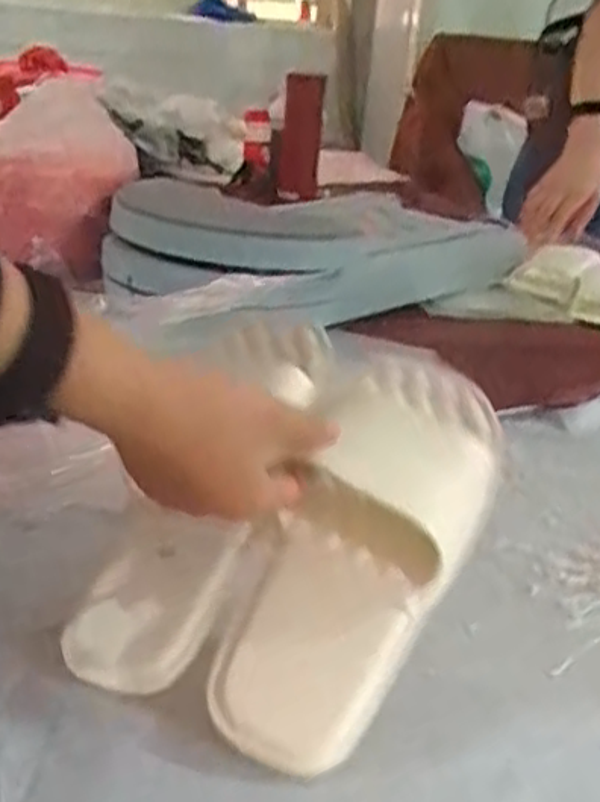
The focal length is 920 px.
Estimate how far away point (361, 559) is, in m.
0.447
